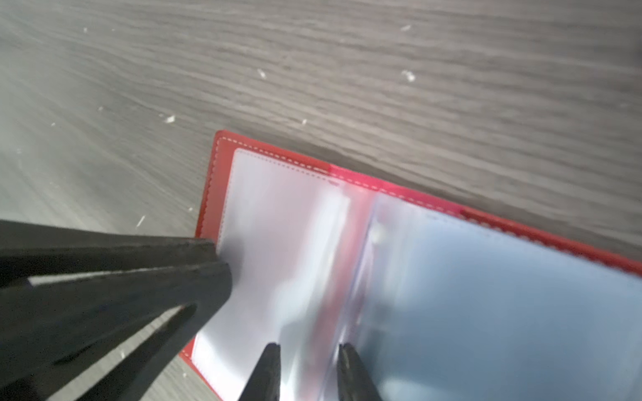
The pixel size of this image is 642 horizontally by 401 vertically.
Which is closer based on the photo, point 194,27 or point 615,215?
point 615,215

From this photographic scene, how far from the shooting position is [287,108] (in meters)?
0.110

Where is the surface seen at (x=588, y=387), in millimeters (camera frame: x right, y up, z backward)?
(65, -42, -70)

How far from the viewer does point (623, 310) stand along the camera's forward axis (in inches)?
2.67

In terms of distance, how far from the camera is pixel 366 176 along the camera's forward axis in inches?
3.77

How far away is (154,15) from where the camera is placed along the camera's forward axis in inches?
5.83

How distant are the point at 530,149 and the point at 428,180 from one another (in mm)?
26

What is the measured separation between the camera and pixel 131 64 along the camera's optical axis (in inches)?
6.20

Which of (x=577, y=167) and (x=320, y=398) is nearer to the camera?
(x=577, y=167)

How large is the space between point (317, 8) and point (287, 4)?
15 millimetres

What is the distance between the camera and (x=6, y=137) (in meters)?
0.247

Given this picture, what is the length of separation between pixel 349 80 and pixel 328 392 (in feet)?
0.342

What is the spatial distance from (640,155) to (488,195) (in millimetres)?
32

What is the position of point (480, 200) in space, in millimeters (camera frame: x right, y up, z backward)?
(46, 0, -82)

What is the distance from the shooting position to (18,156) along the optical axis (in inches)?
9.20

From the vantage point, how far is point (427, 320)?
0.086 m

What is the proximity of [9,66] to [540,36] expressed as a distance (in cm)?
39.4

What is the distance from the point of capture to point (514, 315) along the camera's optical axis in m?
0.076

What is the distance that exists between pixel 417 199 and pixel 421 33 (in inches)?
1.94

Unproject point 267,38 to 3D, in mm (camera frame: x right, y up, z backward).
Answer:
(-23, 63, -115)

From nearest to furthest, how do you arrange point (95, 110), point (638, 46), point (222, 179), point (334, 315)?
point (638, 46) → point (334, 315) → point (222, 179) → point (95, 110)

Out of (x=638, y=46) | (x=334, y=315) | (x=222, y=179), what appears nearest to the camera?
(x=638, y=46)

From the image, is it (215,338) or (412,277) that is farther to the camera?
(215,338)
